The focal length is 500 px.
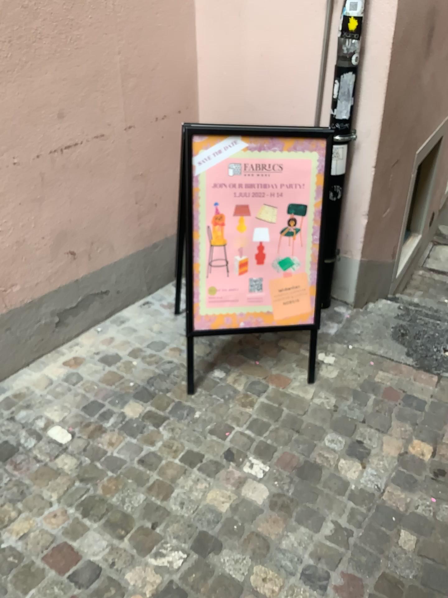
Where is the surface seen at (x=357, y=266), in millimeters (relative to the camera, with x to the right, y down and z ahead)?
(829, -162, 3113)

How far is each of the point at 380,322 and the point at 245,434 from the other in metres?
1.31

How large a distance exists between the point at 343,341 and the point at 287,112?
1275mm

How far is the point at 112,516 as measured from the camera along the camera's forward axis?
5.54ft

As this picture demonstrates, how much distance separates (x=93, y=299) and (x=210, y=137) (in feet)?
3.56

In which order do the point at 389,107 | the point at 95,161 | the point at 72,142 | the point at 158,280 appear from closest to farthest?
the point at 72,142 < the point at 95,161 < the point at 389,107 < the point at 158,280

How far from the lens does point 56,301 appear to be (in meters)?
2.42

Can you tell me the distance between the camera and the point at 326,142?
7.93ft

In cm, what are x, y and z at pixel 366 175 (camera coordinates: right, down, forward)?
(76, -62, 266)

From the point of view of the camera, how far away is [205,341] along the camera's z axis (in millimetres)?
2531

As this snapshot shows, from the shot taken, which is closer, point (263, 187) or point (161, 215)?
point (263, 187)

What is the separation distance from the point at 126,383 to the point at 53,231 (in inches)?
30.1

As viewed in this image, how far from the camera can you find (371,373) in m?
2.52

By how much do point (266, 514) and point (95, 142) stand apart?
175cm

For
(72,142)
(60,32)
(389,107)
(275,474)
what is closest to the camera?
(275,474)

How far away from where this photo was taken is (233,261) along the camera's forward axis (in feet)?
7.21

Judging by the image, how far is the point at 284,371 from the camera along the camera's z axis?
2.47m

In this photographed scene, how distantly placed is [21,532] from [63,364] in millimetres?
886

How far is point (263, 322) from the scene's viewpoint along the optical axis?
2277 millimetres

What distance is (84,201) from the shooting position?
2381 mm

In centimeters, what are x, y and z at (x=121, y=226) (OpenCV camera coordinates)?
(-54, -35, 267)

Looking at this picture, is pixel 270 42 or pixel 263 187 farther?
pixel 270 42
